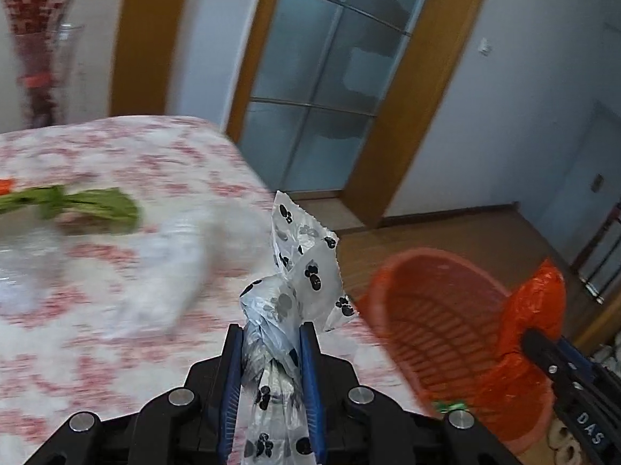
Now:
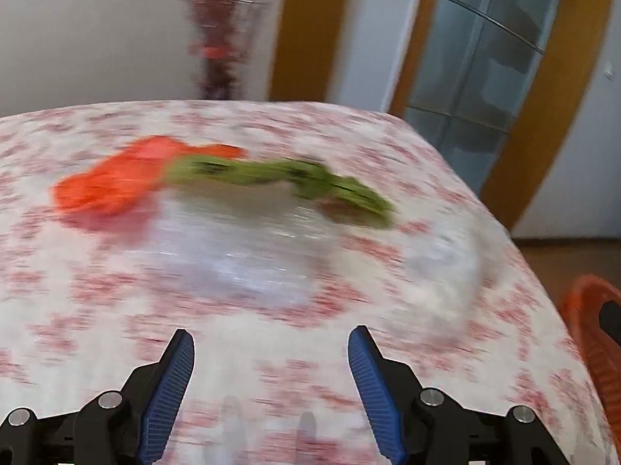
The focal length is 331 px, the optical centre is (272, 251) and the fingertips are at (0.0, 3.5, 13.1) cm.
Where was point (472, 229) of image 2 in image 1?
[207, 222]
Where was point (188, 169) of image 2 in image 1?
out of view
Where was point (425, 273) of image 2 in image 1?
[141, 272]
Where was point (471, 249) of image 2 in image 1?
[196, 243]
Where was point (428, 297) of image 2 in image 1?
[138, 293]
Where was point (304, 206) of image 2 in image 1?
[41, 226]
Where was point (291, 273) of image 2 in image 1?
[22, 285]
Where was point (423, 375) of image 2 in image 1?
[125, 367]
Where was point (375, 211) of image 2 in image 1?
[115, 218]
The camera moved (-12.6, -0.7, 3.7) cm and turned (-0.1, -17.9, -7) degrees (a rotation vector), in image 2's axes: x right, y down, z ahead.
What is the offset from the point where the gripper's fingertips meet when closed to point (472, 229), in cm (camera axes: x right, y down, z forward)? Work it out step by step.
In image 1: (207, 222)
Lens distortion: too large to triangulate
Depth ≈ 22.8 cm
Right of the camera ≈ 15.9 cm
Down from the camera ≈ -1.8 cm
Offset = (right, down, depth) − fingertips = (15.9, -1.8, 22.8) − (0.0, 3.5, 13.1) = (15.9, -5.3, 9.7) cm
If I closed now, would that point be between the fingertips? no
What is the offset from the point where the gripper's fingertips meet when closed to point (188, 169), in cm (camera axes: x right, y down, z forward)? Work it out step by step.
In image 1: out of view, so can't triangulate
Depth ≈ 16.1 cm
Right of the camera ≈ -4.3 cm
Down from the camera ≈ -4.2 cm
Offset = (right, down, depth) − fingertips = (-4.3, -4.2, 16.1) − (0.0, 3.5, 13.1) = (-4.3, -7.7, 3.0) cm
If I closed now, would that point be between the fingertips? no
